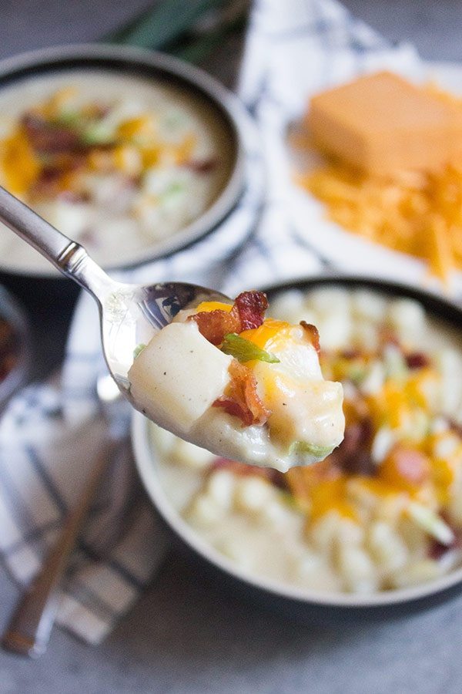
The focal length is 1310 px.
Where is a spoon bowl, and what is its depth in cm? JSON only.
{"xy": [142, 319], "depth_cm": 33.2}
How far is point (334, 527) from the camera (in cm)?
39.3
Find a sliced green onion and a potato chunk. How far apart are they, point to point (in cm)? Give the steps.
Sliced green onion: at (246, 349), depth ≈ 30.4 cm
Potato chunk: at (179, 376), depth ≈ 30.5 cm
Offset across the image ≈ 1.7 cm
Depth offset = 30.5 - 30.4 = 0.1 cm
Straight-line distance = √(offset across the image² + depth offset²) = √(1.7² + 0.1²) = 1.7 cm
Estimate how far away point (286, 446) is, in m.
0.308
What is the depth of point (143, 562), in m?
0.410
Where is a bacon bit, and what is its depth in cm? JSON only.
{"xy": [232, 318], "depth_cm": 31.2}
